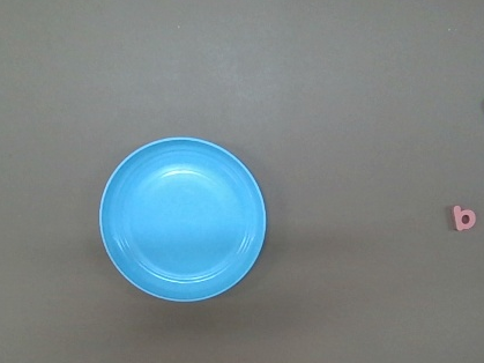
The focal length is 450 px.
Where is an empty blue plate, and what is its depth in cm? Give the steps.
Location: (183, 220)
Endpoints: (98, 219), (266, 219)
Apparent span = 266 - 98 = 168 px
Actual span ≈ 19.8 cm
Distance = focal length × actual span / apparent span = 450 × 19.8 / 168 = 53.0 cm
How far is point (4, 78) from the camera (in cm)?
51.7
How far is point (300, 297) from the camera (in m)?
0.575
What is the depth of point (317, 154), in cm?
53.8
